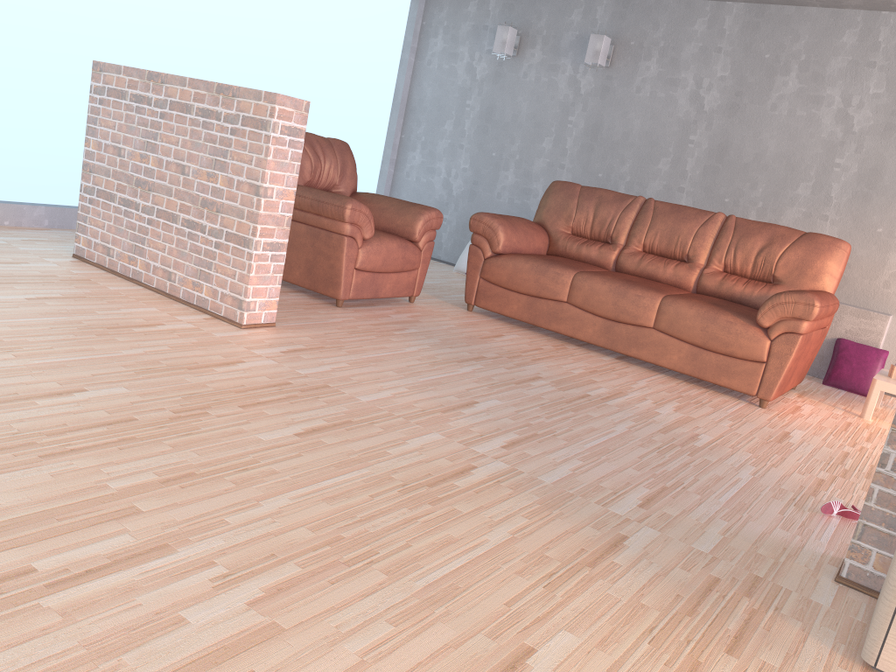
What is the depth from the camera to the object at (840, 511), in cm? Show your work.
Opposite edges: (822, 505), (860, 513)
True size across the view ≈ 13.6 cm
Size in the image = sqrt((860 - 822)^2 + (513 - 505)^2) = 39 px
Focal length ≈ 780 px
Distance = focal length * true size / size in the image = 780 * 13.6 / 39 = 272.0 cm
